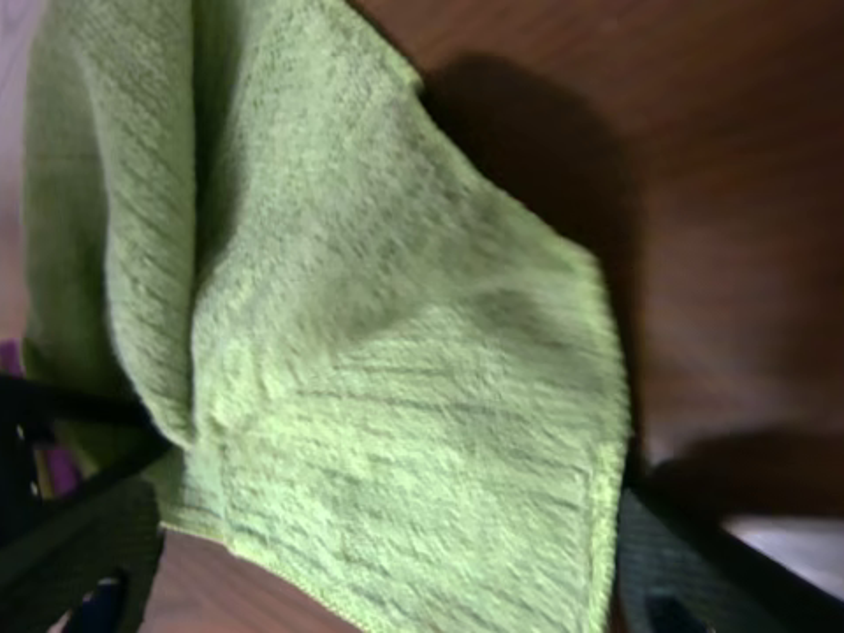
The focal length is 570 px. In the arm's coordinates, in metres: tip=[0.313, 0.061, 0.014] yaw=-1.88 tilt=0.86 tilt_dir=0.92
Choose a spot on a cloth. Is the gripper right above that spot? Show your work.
Cloth: pixel (296, 282)
Going straight down, the gripper lands at: (484, 476)
Error right in the picture ≈ -0.056 m
Error up in the picture ≈ 0.034 m
Picture right, in the arm's axes = (cos(yaw), sin(yaw)) = (cos(-1.88), sin(-1.88)) = (-0.304, -0.953)
Picture up, in the arm's axes = (-sin(yaw), cos(yaw)) = (0.953, -0.304)
Move = error right · picture right + error up · picture up = -0.056 · (-0.304, -0.953) + 0.034 · (0.953, -0.304) = (0.049, 0.043) m
Goal = tip + move = (0.313, 0.061) + (0.049, 0.043) = (0.362, 0.104) m
Distance to move = √(0.049² + 0.043²) = 0.065 m
Lined up (within 0.02 m)? 0.065 ≥ 0.02, so no
